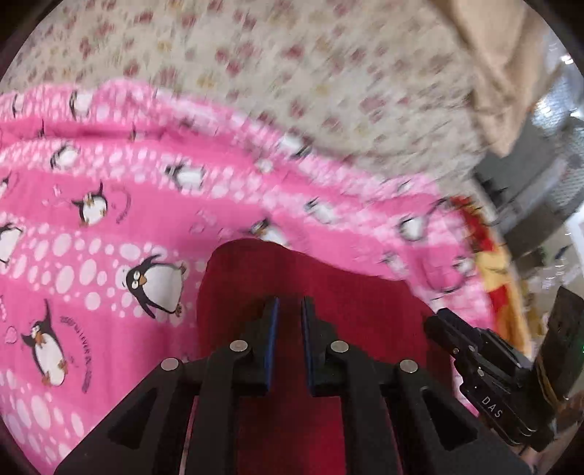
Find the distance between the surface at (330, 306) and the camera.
Roughly 13.6 cm.
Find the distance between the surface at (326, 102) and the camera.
Roughly 30.3 cm.
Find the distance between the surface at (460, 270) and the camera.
Roughly 30.4 cm.
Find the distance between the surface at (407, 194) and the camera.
Roughly 39.3 cm.
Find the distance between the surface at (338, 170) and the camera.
Roughly 34.8 cm.
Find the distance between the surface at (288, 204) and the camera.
Roughly 27.7 cm.
